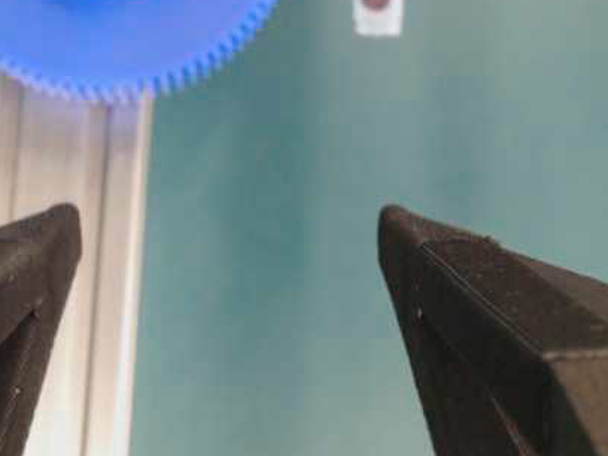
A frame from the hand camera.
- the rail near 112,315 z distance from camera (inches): 13
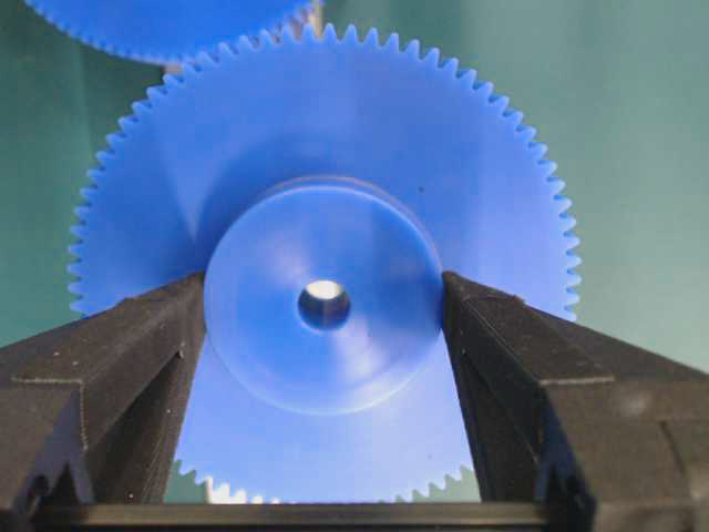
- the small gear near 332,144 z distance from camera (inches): 6
